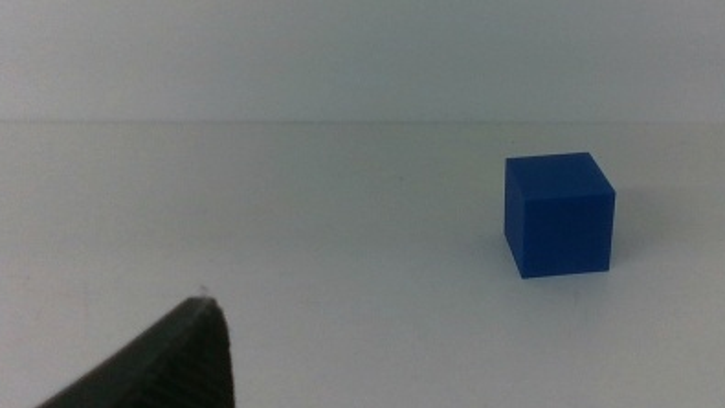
What's the fingertip-to-target distance if the target is the blue cube near (x=560, y=193) in centimeters? No need to be exact. Just the number.
32
